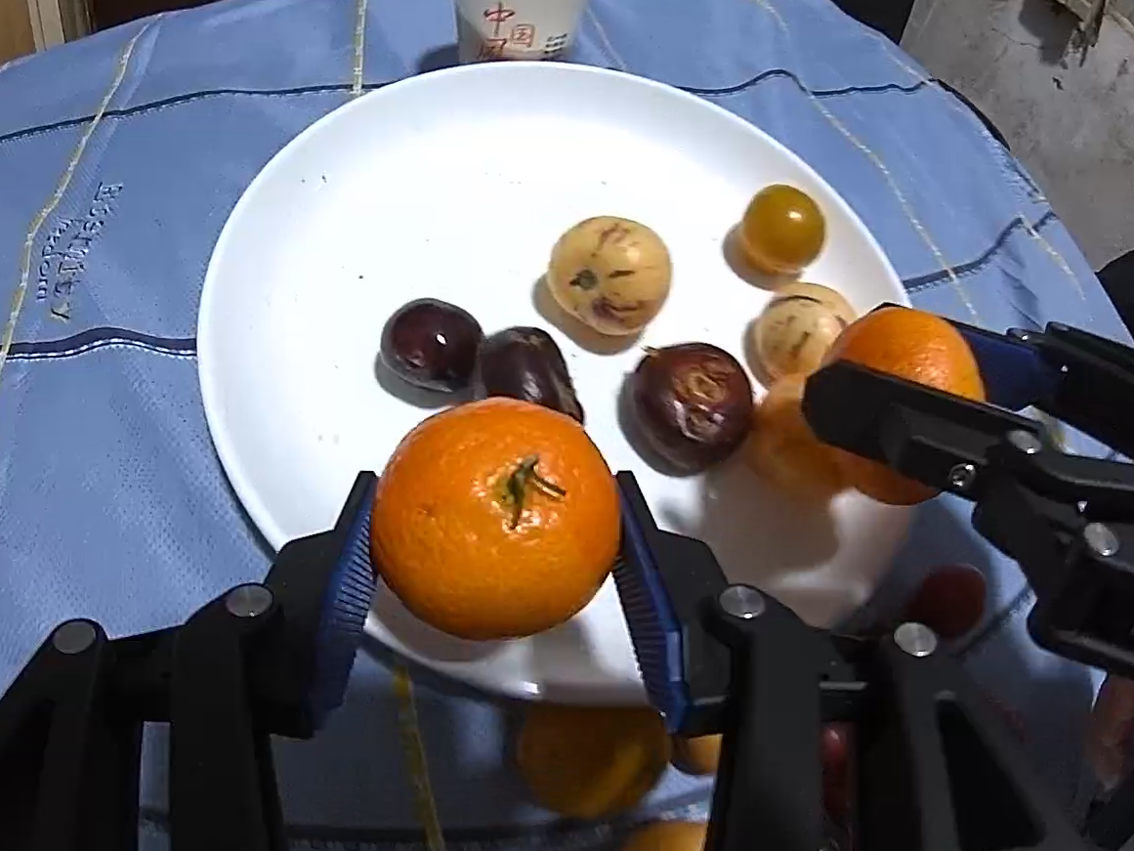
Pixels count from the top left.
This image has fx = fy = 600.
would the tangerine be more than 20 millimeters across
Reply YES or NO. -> YES
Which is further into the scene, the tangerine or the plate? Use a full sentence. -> Of the two, the tangerine and the plate, the farther is the plate.
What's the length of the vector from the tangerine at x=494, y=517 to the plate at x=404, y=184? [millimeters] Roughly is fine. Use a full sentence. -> The actual distance between the tangerine and the plate is close to 176 millimeters.
